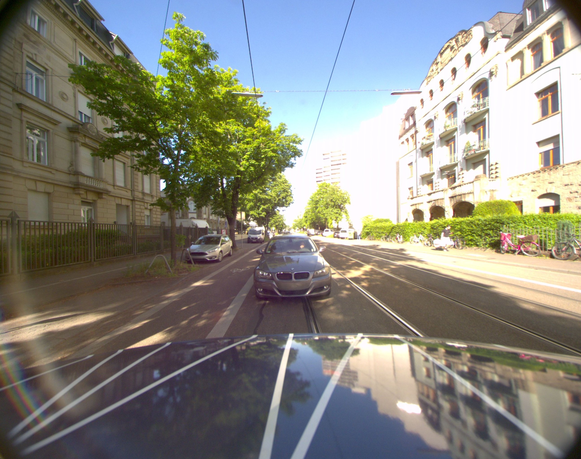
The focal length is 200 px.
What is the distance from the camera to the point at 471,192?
1701 centimetres

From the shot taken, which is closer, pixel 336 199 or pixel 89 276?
pixel 89 276

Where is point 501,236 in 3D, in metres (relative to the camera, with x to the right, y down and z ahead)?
(10.86, 0.24, 10.54)

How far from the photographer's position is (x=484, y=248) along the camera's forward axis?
11.9m

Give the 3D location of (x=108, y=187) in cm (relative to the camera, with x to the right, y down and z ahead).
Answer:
(-1502, -362, 1670)

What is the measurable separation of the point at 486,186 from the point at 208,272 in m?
21.0

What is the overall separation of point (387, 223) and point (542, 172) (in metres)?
13.7

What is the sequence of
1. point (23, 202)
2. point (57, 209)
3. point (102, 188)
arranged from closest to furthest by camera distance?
point (23, 202) < point (57, 209) < point (102, 188)

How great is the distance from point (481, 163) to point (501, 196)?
147 inches

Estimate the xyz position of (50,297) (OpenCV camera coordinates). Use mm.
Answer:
(-6419, 1740, 5434)

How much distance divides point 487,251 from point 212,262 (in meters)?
15.3

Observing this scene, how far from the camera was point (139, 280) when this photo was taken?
6908 millimetres

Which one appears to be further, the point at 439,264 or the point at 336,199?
the point at 336,199

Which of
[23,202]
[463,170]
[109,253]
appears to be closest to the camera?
[109,253]

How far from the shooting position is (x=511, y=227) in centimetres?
1078

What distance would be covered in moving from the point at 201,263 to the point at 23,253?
20.1 ft

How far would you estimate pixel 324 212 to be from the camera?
47.4 metres

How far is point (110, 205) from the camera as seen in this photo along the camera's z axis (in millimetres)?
16909

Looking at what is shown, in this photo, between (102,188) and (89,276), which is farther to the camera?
(102,188)

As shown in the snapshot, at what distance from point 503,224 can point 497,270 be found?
4874mm

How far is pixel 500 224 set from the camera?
35.9ft

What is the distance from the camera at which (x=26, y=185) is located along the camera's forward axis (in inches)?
450

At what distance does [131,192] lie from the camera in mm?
19147
